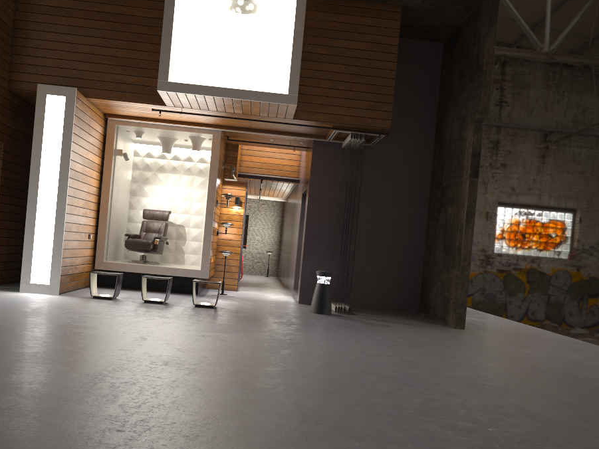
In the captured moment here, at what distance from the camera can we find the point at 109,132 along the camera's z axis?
10.5 metres

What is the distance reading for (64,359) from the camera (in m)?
4.42

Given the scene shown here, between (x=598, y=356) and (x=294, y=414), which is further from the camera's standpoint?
(x=598, y=356)

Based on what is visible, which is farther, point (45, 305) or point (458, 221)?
point (458, 221)

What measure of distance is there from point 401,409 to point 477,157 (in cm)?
605

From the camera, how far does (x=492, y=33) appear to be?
900cm

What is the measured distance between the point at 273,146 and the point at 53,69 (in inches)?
177

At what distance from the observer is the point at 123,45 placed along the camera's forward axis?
9330 millimetres

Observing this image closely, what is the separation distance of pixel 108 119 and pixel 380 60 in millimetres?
4836

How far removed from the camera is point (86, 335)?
219 inches

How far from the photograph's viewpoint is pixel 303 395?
3991 millimetres

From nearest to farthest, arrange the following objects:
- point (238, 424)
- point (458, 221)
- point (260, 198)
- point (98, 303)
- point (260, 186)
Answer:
point (238, 424), point (98, 303), point (458, 221), point (260, 186), point (260, 198)

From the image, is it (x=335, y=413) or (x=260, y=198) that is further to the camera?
(x=260, y=198)

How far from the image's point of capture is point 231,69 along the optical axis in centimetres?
1024

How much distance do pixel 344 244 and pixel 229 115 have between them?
111 inches

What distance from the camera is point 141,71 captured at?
30.7 ft

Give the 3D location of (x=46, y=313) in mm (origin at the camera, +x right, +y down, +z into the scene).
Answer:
(-2923, 1026, 6731)

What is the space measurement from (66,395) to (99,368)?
2.56ft

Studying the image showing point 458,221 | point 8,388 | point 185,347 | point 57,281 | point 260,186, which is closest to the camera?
point 8,388

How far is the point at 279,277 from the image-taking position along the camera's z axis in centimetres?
1894

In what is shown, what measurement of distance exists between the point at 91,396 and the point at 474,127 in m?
7.31

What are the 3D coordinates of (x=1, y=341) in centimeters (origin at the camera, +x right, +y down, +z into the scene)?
(-250, 98, 487)

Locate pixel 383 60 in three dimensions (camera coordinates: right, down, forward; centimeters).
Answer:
(135, -264, 967)
